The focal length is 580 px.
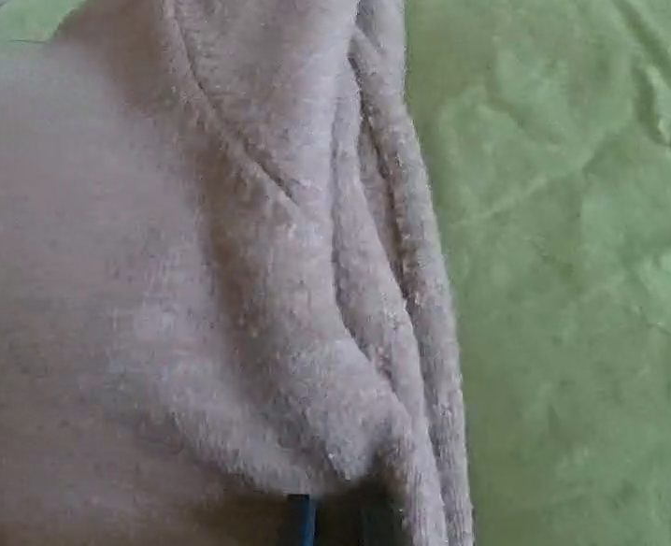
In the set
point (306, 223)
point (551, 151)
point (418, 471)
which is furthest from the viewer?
point (551, 151)

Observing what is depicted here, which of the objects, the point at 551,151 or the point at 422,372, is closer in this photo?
the point at 422,372

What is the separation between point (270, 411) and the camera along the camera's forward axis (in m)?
0.118

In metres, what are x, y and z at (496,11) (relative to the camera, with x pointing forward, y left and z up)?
(0.193, -0.058, 0.098)

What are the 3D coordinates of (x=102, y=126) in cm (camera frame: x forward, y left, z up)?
(18.0, 7.7, 5.1)

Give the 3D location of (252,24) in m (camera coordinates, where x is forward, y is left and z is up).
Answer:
(0.169, 0.025, 0.078)

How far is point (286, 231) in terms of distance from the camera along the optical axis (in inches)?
5.17

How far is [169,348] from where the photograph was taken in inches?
5.23

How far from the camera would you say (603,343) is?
0.126m

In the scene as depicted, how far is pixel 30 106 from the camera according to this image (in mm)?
208

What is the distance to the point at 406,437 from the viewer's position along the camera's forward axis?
0.111m

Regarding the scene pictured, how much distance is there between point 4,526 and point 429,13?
0.765 ft

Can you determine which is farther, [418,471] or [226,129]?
[226,129]

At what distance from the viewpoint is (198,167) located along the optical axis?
0.152 meters

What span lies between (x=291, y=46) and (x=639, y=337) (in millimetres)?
120

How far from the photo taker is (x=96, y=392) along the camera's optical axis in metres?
0.137

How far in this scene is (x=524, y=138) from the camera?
0.165m

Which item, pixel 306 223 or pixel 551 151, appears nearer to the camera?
pixel 306 223

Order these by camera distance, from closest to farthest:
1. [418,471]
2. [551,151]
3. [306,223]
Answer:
1. [418,471]
2. [306,223]
3. [551,151]

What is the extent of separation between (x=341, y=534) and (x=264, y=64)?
0.409 ft

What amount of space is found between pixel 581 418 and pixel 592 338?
0.77 inches

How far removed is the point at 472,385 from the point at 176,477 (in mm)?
74

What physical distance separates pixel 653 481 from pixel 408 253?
0.255 ft
